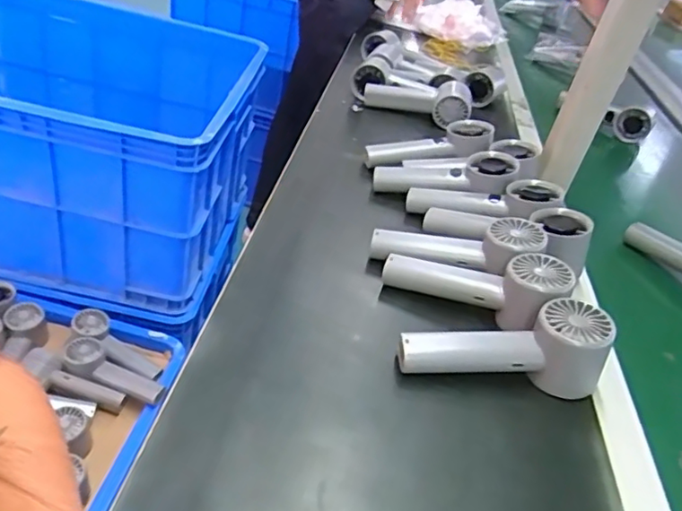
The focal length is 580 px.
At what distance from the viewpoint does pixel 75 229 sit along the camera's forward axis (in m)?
0.937

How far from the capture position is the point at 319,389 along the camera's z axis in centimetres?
42.9

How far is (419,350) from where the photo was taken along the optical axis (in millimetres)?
441

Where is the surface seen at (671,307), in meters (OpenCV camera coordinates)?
(0.349, 0.055, 0.615)

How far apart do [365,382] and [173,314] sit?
647mm

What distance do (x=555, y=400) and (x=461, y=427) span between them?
0.287 feet

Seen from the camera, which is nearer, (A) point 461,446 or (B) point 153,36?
(A) point 461,446

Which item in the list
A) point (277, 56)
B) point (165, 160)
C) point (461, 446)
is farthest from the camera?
point (277, 56)

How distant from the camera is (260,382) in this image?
1.386 feet

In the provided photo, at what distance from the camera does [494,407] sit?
0.432m

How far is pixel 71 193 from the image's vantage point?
896 millimetres

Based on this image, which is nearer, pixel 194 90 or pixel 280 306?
pixel 280 306

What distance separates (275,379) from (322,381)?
0.116ft

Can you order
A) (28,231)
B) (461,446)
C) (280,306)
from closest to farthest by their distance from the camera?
(461,446)
(280,306)
(28,231)

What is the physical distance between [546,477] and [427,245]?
23.9cm

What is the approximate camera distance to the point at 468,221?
23.47 inches

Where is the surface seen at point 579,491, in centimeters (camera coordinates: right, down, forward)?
(15.3, 15.2, 37.5)

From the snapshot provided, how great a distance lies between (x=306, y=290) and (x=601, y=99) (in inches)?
16.95

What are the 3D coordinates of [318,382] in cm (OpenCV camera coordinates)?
(-1.7, 9.5, 43.5)

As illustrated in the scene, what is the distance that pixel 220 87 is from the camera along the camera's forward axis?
122.5 centimetres

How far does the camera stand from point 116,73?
124.2 centimetres

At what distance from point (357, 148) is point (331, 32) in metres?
0.567

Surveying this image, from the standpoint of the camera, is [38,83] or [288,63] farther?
[288,63]
